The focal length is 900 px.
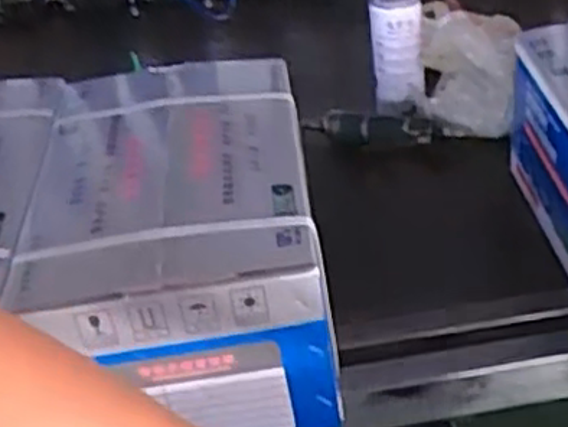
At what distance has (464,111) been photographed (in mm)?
1174

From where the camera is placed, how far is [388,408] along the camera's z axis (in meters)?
0.800

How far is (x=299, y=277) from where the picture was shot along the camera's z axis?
0.661 metres

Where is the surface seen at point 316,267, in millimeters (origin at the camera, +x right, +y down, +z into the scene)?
(24, 40, 661)

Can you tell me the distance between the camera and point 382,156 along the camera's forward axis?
1.108m

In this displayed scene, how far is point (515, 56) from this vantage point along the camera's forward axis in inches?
40.85

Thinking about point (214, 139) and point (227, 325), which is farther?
point (214, 139)

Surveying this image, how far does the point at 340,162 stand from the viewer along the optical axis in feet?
3.733

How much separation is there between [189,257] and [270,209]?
0.084m

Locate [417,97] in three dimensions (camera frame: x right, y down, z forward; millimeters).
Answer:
(170, -147, 1146)

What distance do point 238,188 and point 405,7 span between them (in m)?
0.436

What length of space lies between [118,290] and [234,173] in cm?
16.6

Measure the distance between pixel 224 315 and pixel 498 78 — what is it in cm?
56.7

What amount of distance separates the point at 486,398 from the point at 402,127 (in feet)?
1.376

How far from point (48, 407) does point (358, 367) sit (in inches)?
16.98

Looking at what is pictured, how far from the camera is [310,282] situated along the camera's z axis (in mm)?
663

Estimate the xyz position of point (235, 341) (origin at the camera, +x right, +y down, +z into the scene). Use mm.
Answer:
(-36, 97, 687)

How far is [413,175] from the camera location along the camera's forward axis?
43.62 inches

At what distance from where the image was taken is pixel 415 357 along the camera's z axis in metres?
0.825
